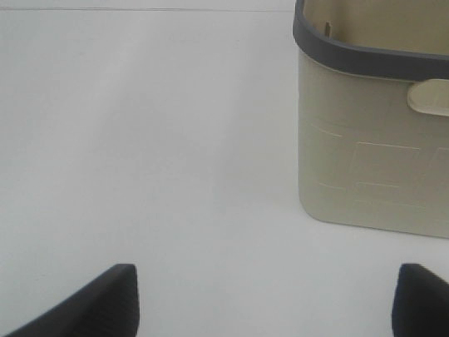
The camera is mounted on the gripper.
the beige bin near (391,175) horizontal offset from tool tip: right 10.6 cm
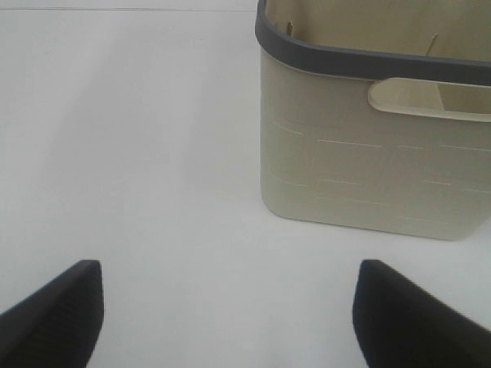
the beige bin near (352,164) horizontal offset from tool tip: right 10.3 cm
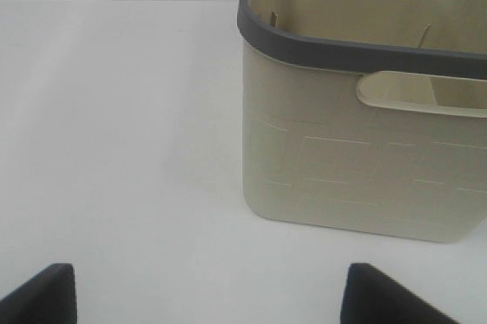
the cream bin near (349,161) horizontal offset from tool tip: right 11.0 cm
